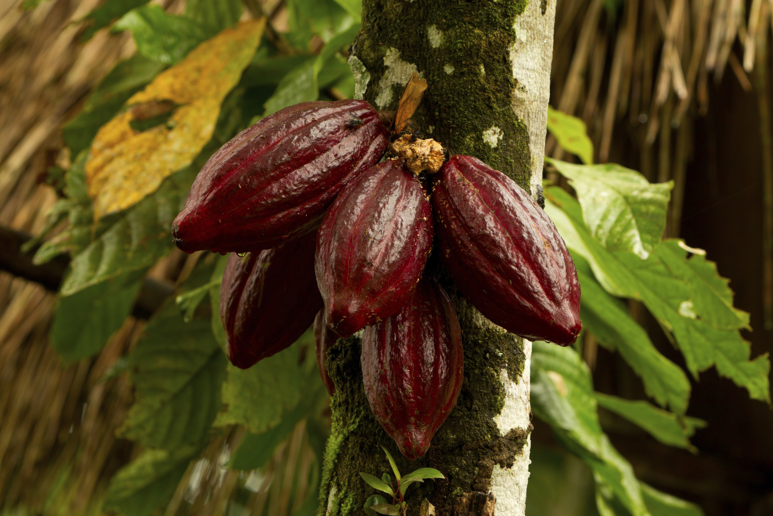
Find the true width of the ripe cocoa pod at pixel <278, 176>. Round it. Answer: 3 inches
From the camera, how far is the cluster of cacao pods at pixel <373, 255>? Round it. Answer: 23 inches
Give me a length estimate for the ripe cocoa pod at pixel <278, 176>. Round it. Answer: 6 inches
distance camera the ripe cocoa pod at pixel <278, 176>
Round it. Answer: 24 inches
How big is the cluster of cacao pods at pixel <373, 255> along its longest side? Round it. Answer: 11 inches
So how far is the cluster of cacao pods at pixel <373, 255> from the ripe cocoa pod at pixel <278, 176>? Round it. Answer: 3 inches
